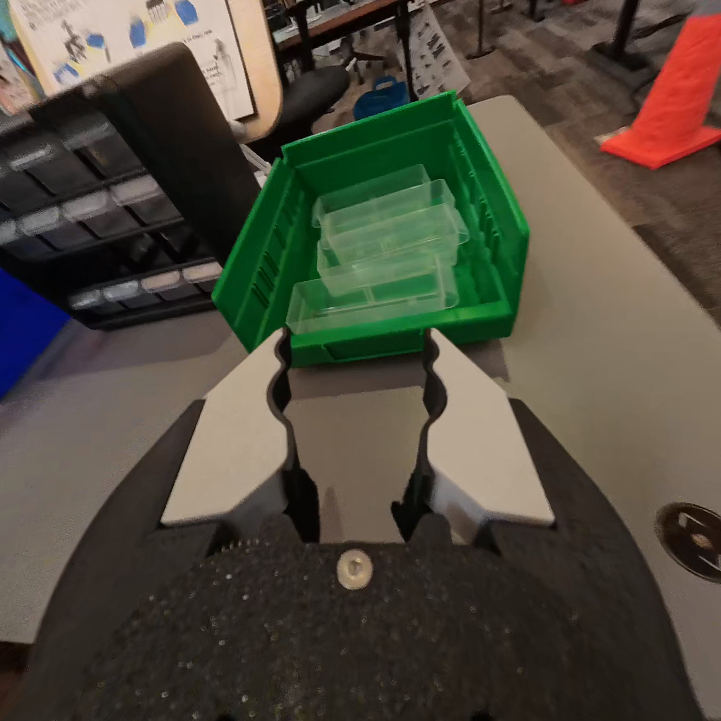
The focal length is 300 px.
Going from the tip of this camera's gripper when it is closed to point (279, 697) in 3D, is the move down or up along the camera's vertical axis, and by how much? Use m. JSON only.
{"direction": "down", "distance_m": 0.057}

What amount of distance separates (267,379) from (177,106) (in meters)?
0.33

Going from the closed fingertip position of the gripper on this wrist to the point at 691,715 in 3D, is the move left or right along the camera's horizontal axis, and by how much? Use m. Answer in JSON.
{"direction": "right", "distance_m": 0.043}

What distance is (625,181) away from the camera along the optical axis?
4.122 feet

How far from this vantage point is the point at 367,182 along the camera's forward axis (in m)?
0.39

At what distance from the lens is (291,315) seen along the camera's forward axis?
0.28 meters

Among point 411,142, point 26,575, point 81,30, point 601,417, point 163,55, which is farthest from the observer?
point 81,30

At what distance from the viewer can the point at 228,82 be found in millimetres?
389

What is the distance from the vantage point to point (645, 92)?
1.61 meters

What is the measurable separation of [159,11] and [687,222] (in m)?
1.55

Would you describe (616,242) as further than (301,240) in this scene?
No

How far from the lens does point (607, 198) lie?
123.0 centimetres

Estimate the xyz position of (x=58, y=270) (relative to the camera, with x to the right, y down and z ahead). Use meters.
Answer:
(-0.371, -0.110, 0.372)

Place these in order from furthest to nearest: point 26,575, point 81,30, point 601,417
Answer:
1. point 81,30
2. point 26,575
3. point 601,417

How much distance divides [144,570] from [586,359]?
0.27 meters

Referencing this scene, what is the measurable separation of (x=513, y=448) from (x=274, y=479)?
58 mm

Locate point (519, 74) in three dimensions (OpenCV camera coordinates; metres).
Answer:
(1.167, -2.106, 2.224)

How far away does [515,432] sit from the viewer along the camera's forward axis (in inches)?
3.14

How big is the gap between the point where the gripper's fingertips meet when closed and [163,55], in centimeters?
33.6

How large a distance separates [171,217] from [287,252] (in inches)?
4.58

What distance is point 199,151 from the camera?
0.977ft

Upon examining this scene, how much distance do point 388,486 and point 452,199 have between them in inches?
11.33

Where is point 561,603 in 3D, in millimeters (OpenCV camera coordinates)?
(30, 37, 46)

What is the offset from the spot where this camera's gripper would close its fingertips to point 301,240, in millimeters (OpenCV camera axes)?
(-71, -132, 220)

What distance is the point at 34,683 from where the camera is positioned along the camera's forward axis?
4.2 centimetres

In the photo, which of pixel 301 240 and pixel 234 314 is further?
pixel 301 240
